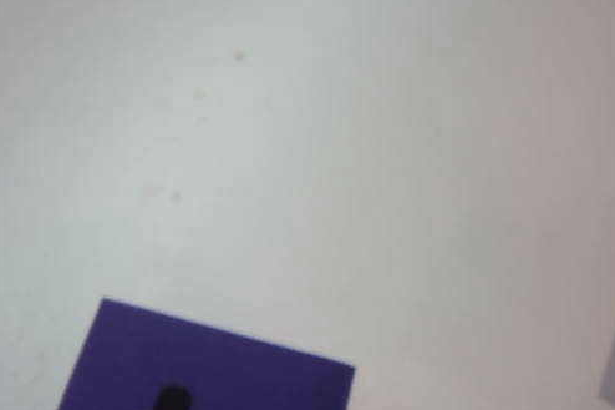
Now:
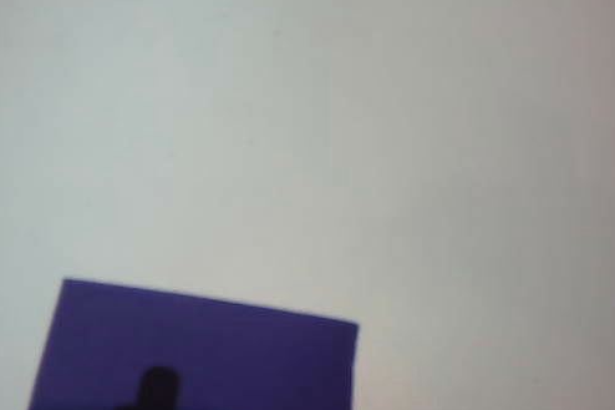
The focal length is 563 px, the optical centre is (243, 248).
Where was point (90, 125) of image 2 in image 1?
[564, 20]
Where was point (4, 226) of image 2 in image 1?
[488, 95]
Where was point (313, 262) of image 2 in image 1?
out of view
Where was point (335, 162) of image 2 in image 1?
out of view
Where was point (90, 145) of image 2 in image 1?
[567, 38]
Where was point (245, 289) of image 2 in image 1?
out of view
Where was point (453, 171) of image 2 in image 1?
out of view
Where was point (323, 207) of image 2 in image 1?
out of view
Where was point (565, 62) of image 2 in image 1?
out of view
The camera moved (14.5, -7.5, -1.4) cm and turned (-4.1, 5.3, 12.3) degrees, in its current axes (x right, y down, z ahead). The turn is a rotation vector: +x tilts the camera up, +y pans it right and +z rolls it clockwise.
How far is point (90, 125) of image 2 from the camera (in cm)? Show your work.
Match in image 1: (564, 20)
Lens distortion: small
Without the rotation = (564, 20) rotated by (4.1, -5.3, -12.3) degrees = (450, -75)
Disparity in x = 450 − 90 = 360 px
Pixels from centre = 450 − 243 = 207 px
Depth = (focal length × move right − pixels from centre × move ahead) ÷ disparity = (563 × 14.5 − 207 × (-1.4)) ÷ 360 = (8163.5 − (-289.8)) ÷ 360 = 8453.3 ÷ 360 = 23.5 cm
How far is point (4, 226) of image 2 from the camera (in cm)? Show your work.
Match in image 1: (488, 95)
Lens distortion: small
Without the rotation = (488, 95) rotated by (4.1, -5.3, -12.3) degrees = (392, 14)
Disparity in x = 392 − 4 = 388 px
Pixels from centre = 392 − 243 = 149 px
Depth = (focal length × move right − pixels from centre × move ahead) ÷ disparity = (563 × 14.5 − 149 × (-1.4)) ÷ 388 = (8163.5 − (-208.6)) ÷ 388 = 8372.1 ÷ 388 = 21.6 cm
